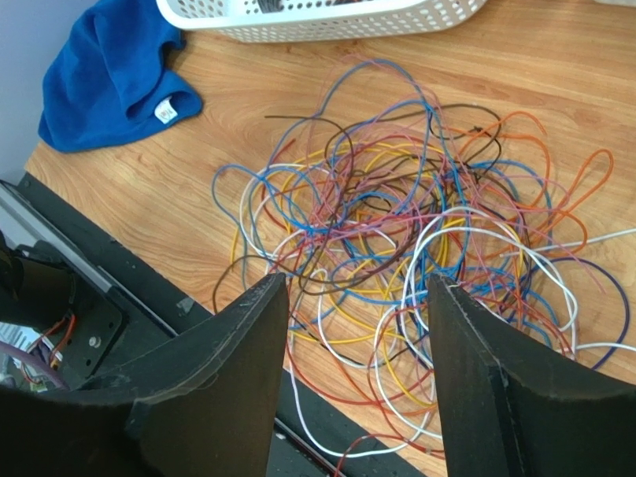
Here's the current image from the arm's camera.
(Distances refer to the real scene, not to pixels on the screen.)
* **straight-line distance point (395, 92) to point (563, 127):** 14.4 centimetres
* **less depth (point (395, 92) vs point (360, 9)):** Point (360, 9)
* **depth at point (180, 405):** 6.6 centimetres
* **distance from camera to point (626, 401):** 4.0 centimetres
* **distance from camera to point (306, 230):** 41.1 centimetres
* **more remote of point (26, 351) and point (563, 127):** Point (26, 351)
